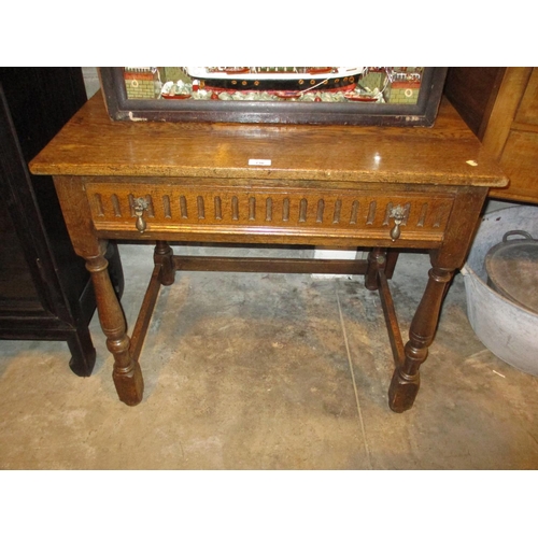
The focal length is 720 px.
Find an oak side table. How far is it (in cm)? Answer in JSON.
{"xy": [272, 207], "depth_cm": 141.4}
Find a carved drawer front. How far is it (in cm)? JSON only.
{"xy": [267, 211], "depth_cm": 141.6}
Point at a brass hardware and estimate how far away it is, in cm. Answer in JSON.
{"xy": [397, 221], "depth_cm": 140.3}
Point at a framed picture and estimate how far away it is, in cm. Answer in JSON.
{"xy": [277, 93], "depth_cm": 146.8}
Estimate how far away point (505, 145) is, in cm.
150.7
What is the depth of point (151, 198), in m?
1.404
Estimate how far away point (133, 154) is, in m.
1.367
